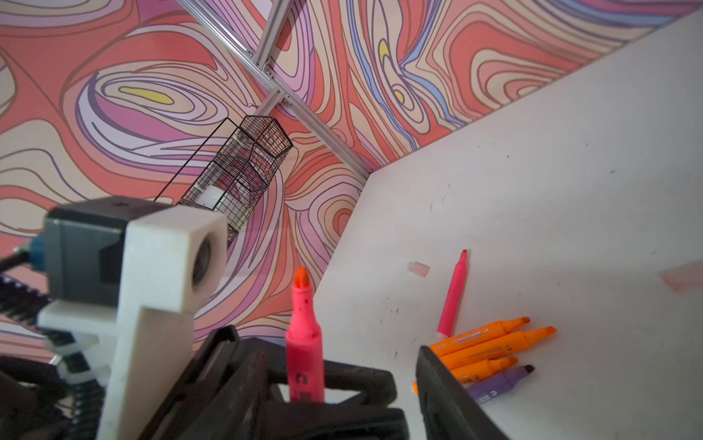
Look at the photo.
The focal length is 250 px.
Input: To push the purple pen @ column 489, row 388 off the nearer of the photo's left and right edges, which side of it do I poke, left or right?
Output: left
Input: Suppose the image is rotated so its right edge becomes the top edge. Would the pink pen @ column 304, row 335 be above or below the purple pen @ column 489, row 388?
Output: below
